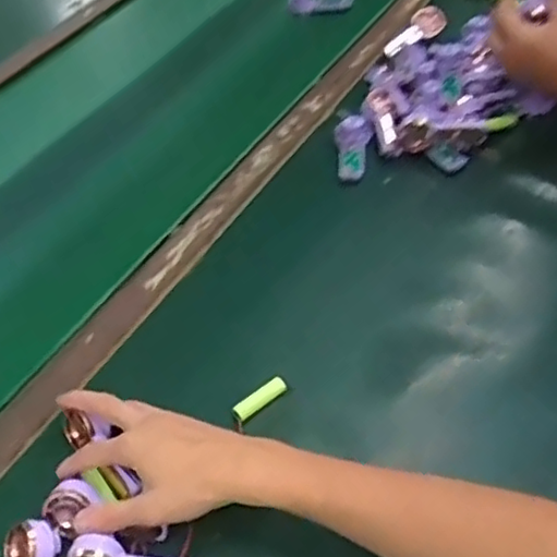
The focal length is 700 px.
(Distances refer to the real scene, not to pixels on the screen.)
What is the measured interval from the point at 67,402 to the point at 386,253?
13.25 inches

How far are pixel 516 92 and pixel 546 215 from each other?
0.17 meters

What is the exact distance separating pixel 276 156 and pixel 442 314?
270 millimetres

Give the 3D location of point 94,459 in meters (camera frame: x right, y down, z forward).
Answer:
(-0.142, 0.140, 0.528)

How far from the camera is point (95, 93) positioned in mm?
1091

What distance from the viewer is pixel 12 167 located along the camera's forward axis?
3.277 feet

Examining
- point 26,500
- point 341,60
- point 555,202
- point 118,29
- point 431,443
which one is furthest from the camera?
point 118,29

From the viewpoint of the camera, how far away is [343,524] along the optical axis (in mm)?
467

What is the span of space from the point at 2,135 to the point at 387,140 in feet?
1.80

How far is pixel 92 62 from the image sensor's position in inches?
42.94

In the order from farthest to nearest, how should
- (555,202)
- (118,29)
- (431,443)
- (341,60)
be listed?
(118,29) → (341,60) → (555,202) → (431,443)

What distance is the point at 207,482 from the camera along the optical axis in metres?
0.48

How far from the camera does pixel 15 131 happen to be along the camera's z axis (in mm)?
1004

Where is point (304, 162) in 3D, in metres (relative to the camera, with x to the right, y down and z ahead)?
(0.028, -0.127, 0.772)

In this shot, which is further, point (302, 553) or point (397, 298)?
point (397, 298)

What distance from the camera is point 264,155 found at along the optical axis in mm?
828

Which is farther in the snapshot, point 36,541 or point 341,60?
point 341,60

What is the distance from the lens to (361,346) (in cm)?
69.3

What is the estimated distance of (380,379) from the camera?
0.69m

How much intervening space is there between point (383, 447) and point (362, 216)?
0.776 ft

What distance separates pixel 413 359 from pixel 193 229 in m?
0.27

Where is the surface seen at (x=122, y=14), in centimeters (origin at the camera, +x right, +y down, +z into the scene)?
(-25.0, -42.3, 112.2)

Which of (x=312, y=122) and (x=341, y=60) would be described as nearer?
(x=312, y=122)
